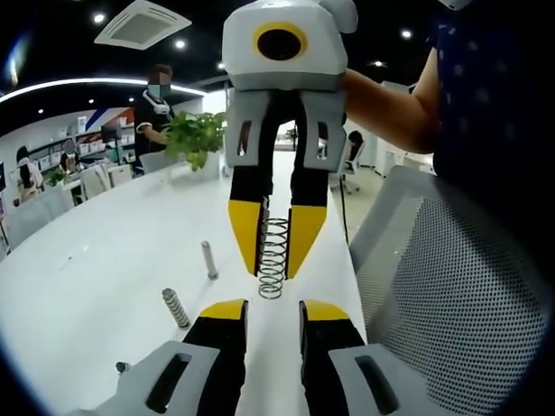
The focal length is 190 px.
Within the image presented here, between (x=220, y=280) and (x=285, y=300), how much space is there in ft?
0.315

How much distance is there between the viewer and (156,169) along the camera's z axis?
1.180 meters

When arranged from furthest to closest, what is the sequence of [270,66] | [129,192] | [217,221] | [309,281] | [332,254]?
[129,192] → [217,221] → [332,254] → [309,281] → [270,66]

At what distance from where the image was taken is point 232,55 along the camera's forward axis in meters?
0.083

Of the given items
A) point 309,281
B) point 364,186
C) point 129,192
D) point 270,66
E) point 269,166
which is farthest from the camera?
point 364,186

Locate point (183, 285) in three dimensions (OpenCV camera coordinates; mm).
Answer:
(-132, 108, 231)

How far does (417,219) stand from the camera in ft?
0.649

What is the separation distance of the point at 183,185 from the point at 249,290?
0.656 metres

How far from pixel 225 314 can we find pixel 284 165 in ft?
3.410

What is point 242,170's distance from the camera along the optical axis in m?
0.116

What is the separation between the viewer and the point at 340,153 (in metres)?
0.111

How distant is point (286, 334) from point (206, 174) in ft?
2.391

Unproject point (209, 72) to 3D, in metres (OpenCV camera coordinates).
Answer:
(-1.609, -3.237, 3.524)

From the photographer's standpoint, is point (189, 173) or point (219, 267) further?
point (189, 173)

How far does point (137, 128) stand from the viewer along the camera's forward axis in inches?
40.11

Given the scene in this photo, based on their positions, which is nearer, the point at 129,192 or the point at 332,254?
the point at 332,254

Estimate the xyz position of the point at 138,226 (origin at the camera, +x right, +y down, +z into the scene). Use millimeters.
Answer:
(-352, 45, 391)

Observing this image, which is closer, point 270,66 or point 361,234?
point 270,66

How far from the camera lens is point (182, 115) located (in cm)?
67.7

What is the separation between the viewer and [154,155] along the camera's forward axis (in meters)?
1.152

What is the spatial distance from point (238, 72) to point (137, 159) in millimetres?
1527

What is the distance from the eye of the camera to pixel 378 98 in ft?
0.652

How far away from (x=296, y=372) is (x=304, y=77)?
235mm
